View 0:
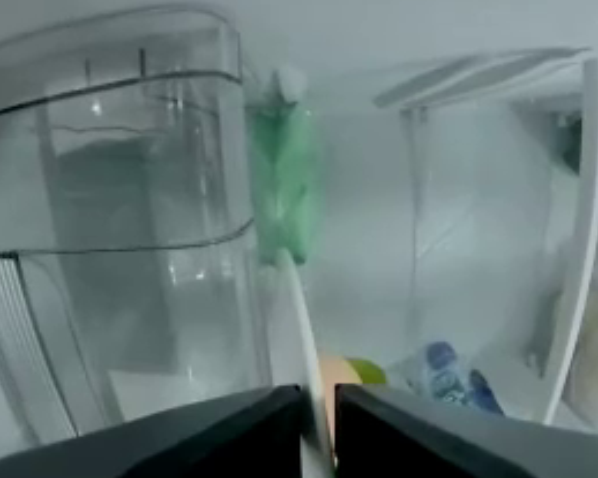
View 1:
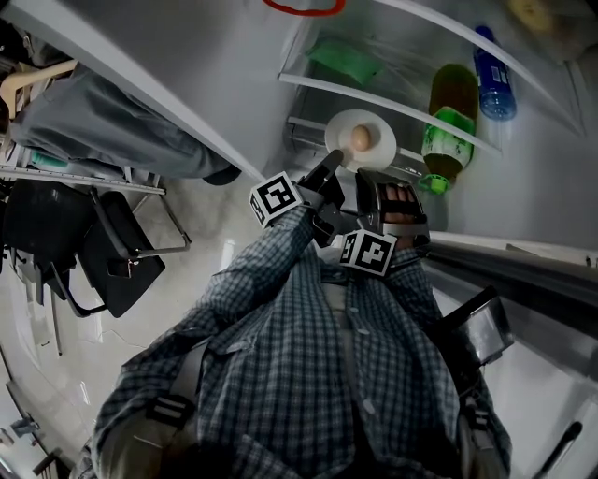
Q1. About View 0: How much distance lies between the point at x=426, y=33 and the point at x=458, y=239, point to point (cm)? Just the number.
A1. 36.6

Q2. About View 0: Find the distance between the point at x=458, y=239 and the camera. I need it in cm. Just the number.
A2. 43.9

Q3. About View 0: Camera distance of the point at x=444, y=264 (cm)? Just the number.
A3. 44.9

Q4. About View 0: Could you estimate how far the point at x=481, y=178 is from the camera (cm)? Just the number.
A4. 41.3

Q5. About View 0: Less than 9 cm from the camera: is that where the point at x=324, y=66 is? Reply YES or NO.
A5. NO

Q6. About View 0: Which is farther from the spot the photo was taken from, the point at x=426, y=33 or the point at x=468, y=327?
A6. point at x=468, y=327

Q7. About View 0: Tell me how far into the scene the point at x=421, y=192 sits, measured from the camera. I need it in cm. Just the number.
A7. 42.0

